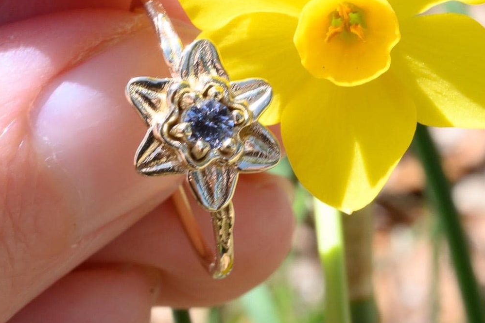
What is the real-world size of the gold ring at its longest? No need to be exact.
Approximately 21 mm.
